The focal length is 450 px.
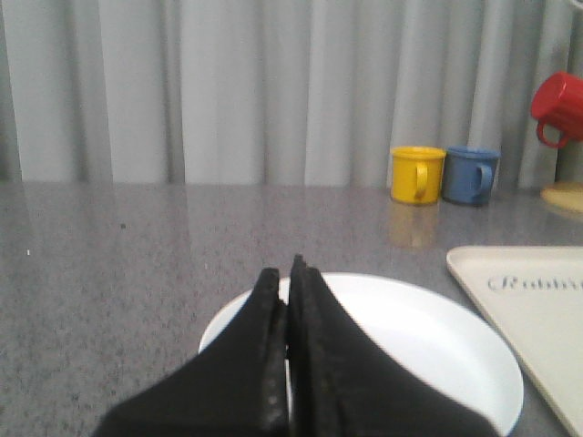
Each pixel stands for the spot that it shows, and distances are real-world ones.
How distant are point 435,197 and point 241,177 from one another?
0.990 ft

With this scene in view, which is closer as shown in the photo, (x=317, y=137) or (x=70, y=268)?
(x=70, y=268)

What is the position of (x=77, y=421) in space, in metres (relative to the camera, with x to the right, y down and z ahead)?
(-0.111, 0.116, 0.233)

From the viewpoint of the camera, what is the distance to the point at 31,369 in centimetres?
27.4

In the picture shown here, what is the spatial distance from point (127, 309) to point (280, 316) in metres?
0.270

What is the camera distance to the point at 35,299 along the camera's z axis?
0.359 metres

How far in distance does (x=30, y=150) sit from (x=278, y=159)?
15.51 inches

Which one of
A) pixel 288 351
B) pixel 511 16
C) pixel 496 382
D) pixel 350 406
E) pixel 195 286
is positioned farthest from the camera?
pixel 511 16

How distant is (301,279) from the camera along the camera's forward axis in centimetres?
11.4

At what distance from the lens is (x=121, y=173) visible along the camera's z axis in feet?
2.384

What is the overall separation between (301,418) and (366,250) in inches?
15.21

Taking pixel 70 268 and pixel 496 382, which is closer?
pixel 496 382

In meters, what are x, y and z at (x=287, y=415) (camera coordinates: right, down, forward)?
(-0.001, 0.031, 0.065)

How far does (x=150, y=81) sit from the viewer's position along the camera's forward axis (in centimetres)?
68.9

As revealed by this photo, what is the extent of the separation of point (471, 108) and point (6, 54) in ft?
2.356

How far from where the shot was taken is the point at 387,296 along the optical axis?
0.344 meters

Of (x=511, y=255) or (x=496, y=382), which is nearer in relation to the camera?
(x=496, y=382)

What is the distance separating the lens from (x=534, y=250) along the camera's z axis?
0.427 meters

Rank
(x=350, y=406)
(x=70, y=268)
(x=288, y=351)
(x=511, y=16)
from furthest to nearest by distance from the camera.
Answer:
(x=511, y=16) > (x=70, y=268) > (x=288, y=351) > (x=350, y=406)

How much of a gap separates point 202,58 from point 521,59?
0.488 metres

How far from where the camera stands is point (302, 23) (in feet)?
2.208

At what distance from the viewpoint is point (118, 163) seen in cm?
72.2

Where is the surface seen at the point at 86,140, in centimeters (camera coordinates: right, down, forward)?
(-33.5, -9.4, 73.4)
